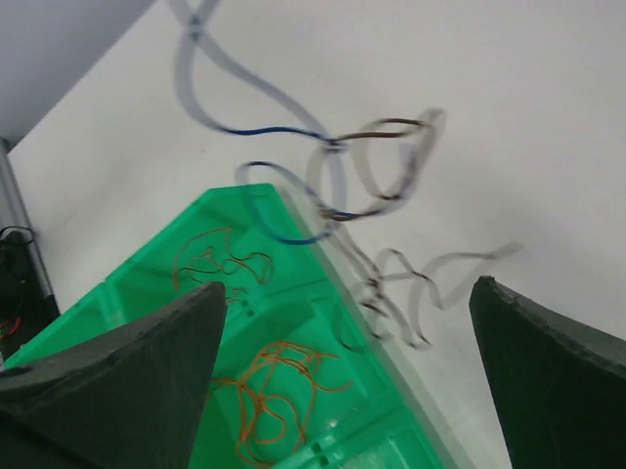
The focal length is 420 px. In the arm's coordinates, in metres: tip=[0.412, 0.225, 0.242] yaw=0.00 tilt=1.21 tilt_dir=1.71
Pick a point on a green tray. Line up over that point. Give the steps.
Green tray: pixel (364, 432)
Where the gripper would land: (448, 334)
Offset right in the image ~ -0.054 m
Offset up in the image ~ -0.071 m
Image right, in the arm's axes = (cos(yaw), sin(yaw)) = (cos(0.00), sin(0.00)) = (1.000, 0.000)
Image up, in the arm's axes = (-sin(yaw), cos(yaw)) = (0.000, 1.000)
Move = offset right * image right + offset up * image up = -0.054 * (1.000, 0.000) + (-0.071) * (0.000, 1.000) = (-0.054, -0.071) m
Goal = tip + move = (0.412, 0.225) + (-0.054, -0.071) = (0.358, 0.154) m
Distance to move = sqrt((-0.054)**2 + (-0.071)**2) = 0.089 m
Already lined up (within 0.02 m)? 0.089 >= 0.02, so no
